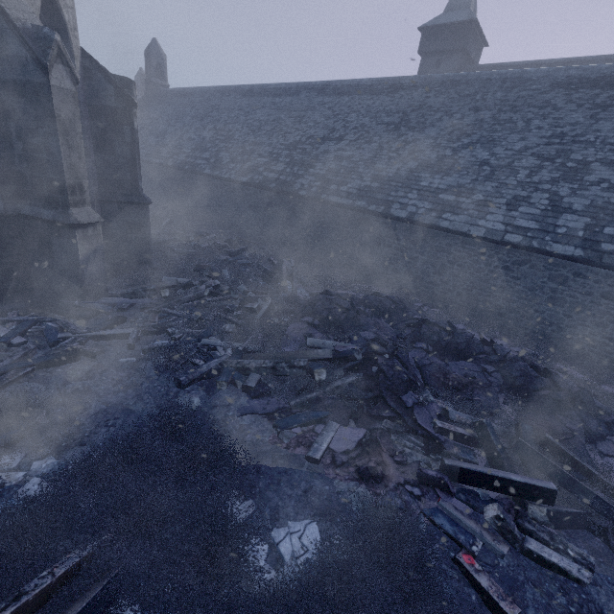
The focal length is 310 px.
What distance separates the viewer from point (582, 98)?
1113 centimetres

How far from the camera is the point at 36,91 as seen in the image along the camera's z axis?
5379 millimetres

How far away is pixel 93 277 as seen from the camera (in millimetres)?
6859

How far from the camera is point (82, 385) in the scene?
5.22m

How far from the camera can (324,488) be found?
13.6 ft

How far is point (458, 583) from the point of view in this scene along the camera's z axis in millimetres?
3391

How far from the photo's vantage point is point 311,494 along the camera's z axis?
404cm

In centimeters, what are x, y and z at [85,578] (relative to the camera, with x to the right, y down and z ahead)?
(-202, 247, 280)

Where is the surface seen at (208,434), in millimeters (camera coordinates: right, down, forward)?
(-1449, 1873, 4523)

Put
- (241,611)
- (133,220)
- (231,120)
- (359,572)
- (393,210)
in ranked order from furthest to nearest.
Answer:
(231,120) > (393,210) > (133,220) > (359,572) > (241,611)

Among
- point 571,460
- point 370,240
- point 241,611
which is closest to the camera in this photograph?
point 241,611

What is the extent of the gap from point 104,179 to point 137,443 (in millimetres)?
7896

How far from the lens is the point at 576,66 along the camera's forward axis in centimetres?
1204

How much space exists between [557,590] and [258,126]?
2228 centimetres

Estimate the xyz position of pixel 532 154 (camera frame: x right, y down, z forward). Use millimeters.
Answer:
(7756, -5220, 10539)

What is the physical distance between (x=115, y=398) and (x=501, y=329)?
1075 cm

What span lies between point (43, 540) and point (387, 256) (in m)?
11.5

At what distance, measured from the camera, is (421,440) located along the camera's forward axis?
5.06m

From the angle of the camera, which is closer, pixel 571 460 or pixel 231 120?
pixel 571 460

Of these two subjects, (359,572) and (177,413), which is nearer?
(359,572)

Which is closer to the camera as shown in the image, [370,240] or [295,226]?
[370,240]

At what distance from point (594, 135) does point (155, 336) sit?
14.6m

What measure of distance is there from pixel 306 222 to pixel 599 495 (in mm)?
12631
